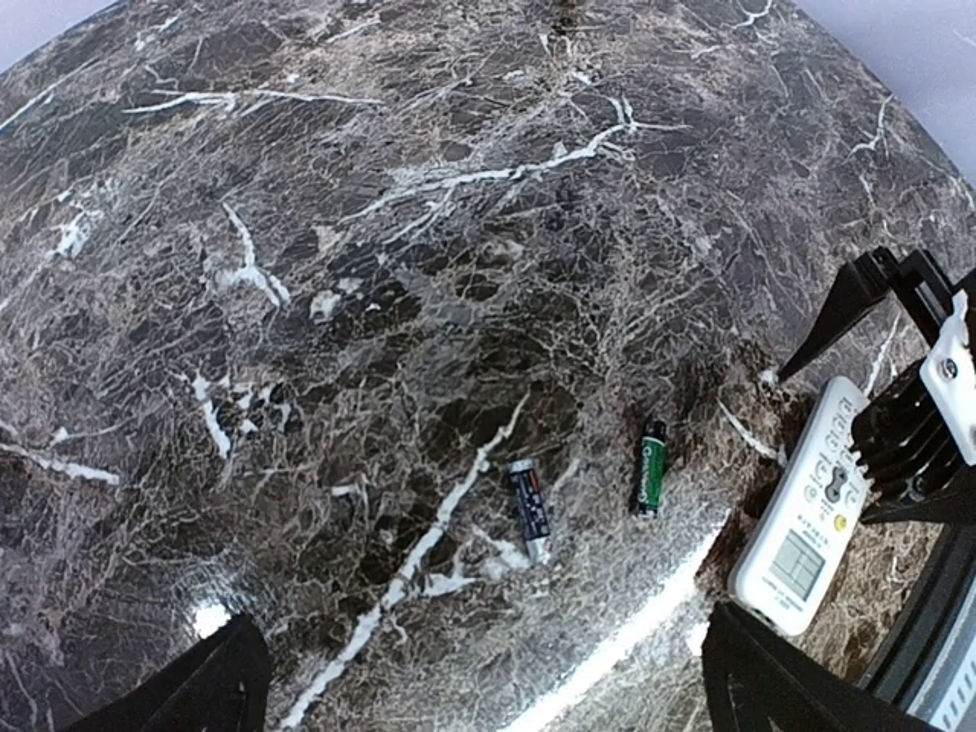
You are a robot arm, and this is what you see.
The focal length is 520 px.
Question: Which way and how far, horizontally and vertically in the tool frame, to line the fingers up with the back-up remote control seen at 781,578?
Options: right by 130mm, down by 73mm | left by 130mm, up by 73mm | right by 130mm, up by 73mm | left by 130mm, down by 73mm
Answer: right by 130mm, down by 73mm

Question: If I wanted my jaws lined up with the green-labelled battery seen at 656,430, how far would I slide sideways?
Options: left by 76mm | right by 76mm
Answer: right by 76mm

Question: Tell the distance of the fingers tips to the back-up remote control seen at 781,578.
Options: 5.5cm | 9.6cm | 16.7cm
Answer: 16.7cm

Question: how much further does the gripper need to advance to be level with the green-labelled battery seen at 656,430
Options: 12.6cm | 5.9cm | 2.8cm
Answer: 12.6cm

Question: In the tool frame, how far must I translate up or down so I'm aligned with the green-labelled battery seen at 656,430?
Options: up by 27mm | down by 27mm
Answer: down by 27mm

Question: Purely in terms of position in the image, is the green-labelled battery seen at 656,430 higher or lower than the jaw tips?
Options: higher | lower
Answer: higher

